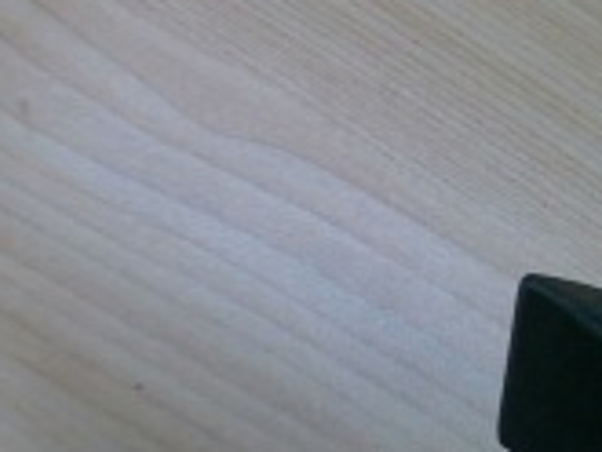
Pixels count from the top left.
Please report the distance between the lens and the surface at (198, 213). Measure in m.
0.171

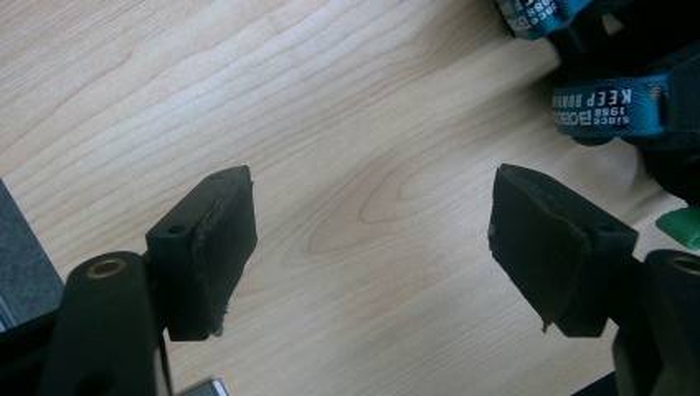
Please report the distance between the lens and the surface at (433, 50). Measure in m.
0.175

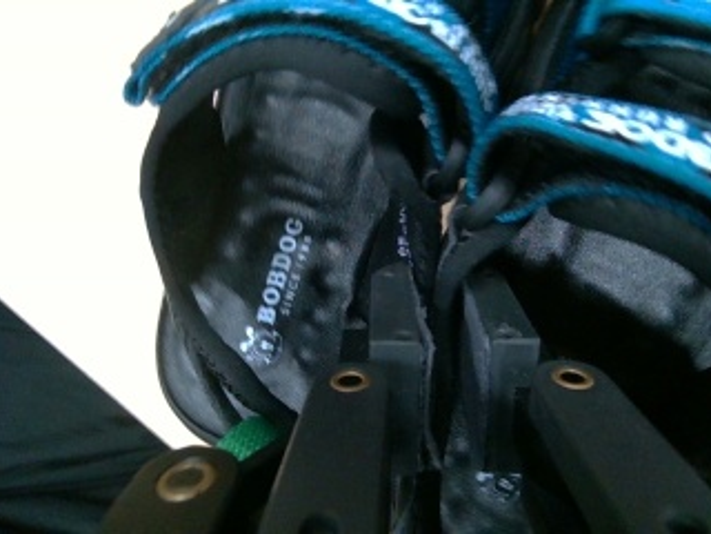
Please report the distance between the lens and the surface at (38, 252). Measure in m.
0.184

